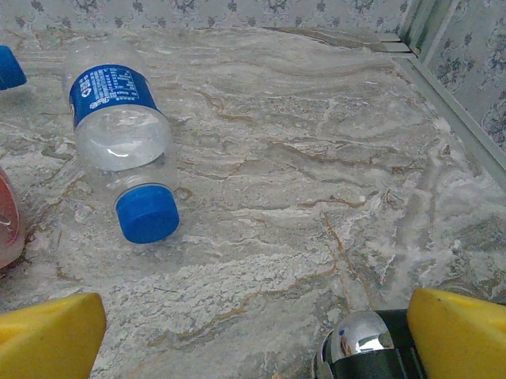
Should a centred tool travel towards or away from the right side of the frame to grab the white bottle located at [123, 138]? away from
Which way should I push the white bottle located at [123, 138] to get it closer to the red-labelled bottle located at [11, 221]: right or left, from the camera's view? left
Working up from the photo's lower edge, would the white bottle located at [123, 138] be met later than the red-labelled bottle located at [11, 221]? yes
